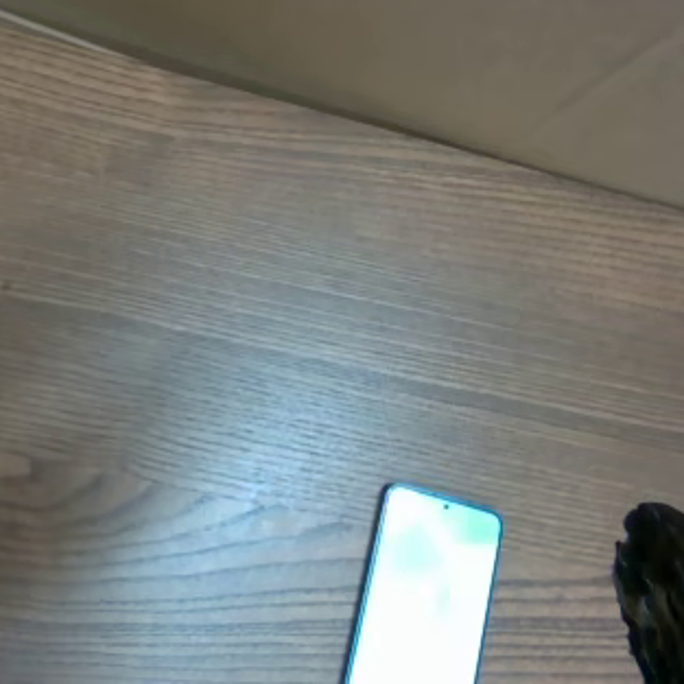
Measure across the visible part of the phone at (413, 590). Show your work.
True span ≈ 7.7 cm
Endpoints: (365, 581), (490, 605)
Span in pixels = sqrt((490 - 365)^2 + (605 - 581)^2) = 127 px
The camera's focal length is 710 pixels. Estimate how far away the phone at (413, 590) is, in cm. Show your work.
Distance from the camera = focal length * true span / span in pixels = 710 * 7.7 / 127 = 43.0 cm
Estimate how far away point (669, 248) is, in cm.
49.8
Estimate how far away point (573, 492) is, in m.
0.45
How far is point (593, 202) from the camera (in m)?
0.49
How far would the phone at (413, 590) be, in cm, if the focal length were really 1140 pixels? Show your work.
Distance from the camera = focal length * true span / span in pixels = 1140 * 7.7 / 127 = 69.1 cm
